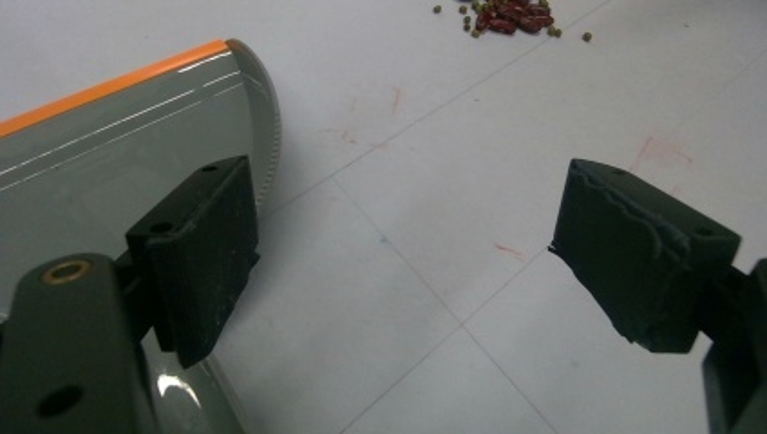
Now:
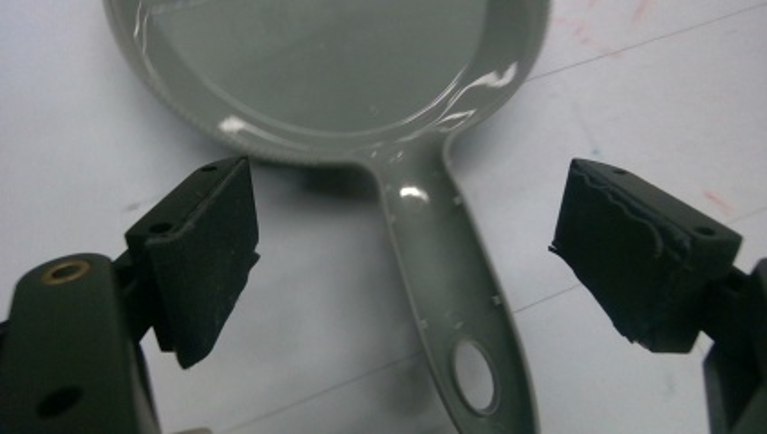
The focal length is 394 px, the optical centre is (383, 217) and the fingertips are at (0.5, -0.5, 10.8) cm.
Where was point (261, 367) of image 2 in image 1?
out of view
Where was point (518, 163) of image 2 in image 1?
[310, 276]
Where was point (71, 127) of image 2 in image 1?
out of view
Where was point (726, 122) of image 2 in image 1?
[495, 175]
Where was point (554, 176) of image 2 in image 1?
[349, 276]
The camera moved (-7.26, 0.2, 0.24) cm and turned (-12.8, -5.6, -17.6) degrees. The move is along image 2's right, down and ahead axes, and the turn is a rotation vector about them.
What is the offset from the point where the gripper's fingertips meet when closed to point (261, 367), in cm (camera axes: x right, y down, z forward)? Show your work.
Same point in image 1: out of view, so can't triangulate
Depth ~ 14.1 cm
Right of the camera = (x - centre x) * depth / focal length = (261 - 383) * 14.1 / 394 = -4.4 cm
Down from the camera = (y - centre y) * depth / focal length = (367 - 217) * 14.1 / 394 = 5.4 cm
From the fingertips = (right, down, depth) - fingertips = (-4.4, 5.4, 14.1) - (0.5, -0.5, 10.8) = (-4.9, 5.9, 3.3) cm
If I closed now, would that point be between the fingertips? no
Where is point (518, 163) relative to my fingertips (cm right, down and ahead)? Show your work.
Same point in image 1: (310, 276)
Lens distortion: small
Corrected for the turn = (310, 276) rotated by (12.8, 5.6, 17.6) degrees = (348, 170)
Parallax in x = 348 - 518 = -170 px
Pixels from centre = 348 - 383 = -35 px
Depth = (focal length * move right - pixels from centre * move ahead) / parallax = (394 * (-7.26) - (-35) * 0.24) / (-170) = (-2860.44 - (-8.4)) / (-170) = -2852.04 / (-170) = 16.8 cm
Right of the camera = (x - centre x) * depth / focal length = (518 - 383) * 16.8 / 394 = 5.8 cm
Down from the camera = (y - centre y) * depth / focal length = (163 - 217) * 16.8 / 394 = -2.3 cm
From the fingertips = (right, down, depth) - fingertips = (5.8, -2.3, 16.8) - (0.5, -0.5, 10.8) = (5.3, -1.8, 6.0) cm
If I closed now, would that point be between the fingertips? no
